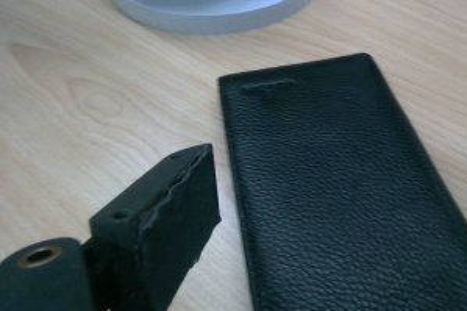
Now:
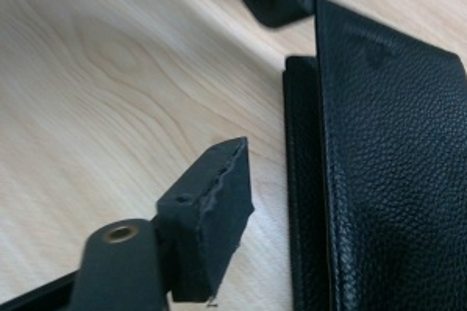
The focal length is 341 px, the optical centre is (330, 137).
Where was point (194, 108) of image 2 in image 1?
[169, 136]
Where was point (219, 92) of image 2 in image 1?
[190, 120]
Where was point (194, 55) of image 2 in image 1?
[168, 94]
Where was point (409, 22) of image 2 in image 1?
[357, 40]
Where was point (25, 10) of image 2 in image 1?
[28, 81]
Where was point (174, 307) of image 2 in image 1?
hidden
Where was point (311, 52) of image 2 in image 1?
hidden
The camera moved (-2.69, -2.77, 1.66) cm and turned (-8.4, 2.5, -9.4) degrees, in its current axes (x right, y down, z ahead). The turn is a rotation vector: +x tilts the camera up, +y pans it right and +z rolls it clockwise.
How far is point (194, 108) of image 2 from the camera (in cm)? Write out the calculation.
Match in image 1: (169, 136)
Lens distortion: small
With the camera's turn undone = (169, 136) rotated by (8.4, -2.5, 9.4) degrees = (154, 56)
Shift in y = 56 - 108 = -52 px
Pixels from centre = 56 - 137 = -81 px
Depth = (focal length * move down - pixels from centre * move ahead) / shift = (341 * (-2.77) - (-81) * 1.66) / (-52) = (-944.57 - (-134.46)) / (-52) = -810.11 / (-52) = 15.6 cm
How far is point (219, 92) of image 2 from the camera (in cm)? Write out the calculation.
Match in image 1: (190, 120)
Lens distortion: small
With the camera's turn undone = (190, 120) rotated by (8.4, -2.5, 9.4) degrees = (178, 43)
Shift in y = 43 - 92 = -49 px
Pixels from centre = 43 - 137 = -94 px
Depth = (focal length * move down - pixels from centre * move ahead) / shift = (341 * (-2.77) - (-94) * 1.66) / (-49) = (-944.57 - (-156.04)) / (-49) = -788.53 / (-49) = 16.1 cm
